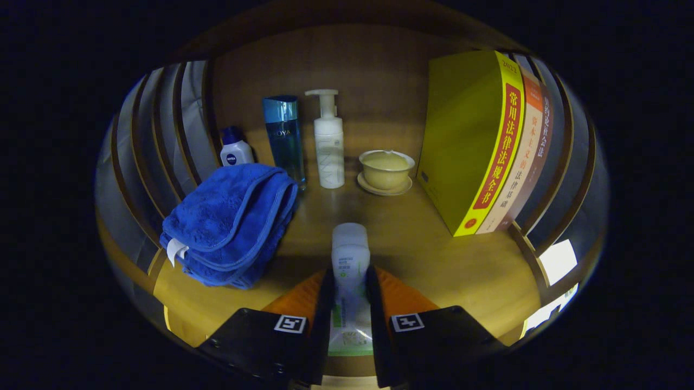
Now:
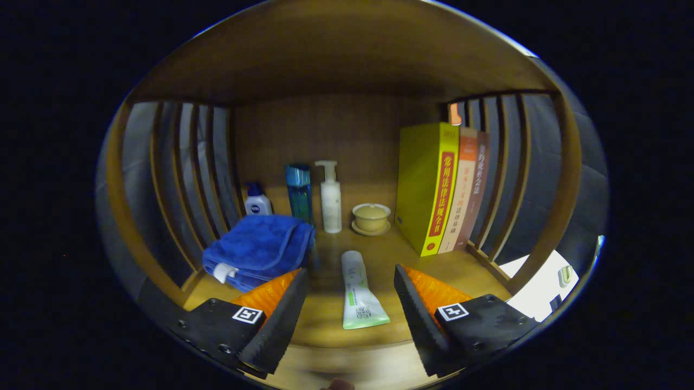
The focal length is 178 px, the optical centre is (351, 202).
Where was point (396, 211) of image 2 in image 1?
[420, 164]
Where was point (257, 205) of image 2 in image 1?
[234, 154]
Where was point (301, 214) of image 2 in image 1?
[286, 162]
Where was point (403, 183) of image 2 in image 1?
[436, 125]
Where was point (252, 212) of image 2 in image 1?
[229, 163]
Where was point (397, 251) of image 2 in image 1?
[420, 223]
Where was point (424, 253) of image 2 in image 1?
[459, 232]
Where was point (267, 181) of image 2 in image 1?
[248, 123]
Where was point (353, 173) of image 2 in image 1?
[361, 109]
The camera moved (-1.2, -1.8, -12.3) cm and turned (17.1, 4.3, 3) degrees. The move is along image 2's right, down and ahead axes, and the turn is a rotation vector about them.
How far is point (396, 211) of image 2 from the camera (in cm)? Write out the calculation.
Same point in image 1: (420, 164)
Lens distortion: too large to triangulate
Depth ≈ 43.9 cm
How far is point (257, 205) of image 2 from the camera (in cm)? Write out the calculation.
Same point in image 1: (234, 154)
Lens distortion: too large to triangulate
Depth ≈ 38.2 cm
